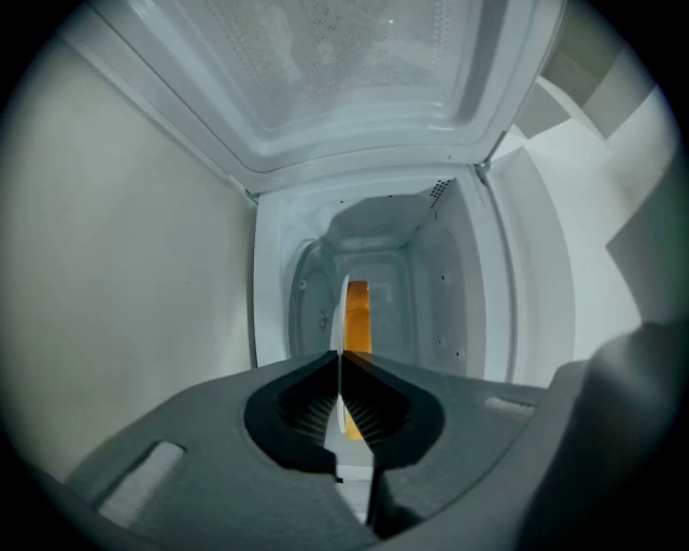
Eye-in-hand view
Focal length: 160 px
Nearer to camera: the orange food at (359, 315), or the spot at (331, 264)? The orange food at (359, 315).
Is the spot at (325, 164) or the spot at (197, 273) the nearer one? The spot at (197, 273).
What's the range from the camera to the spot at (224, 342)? Approximately 11.4 cm.
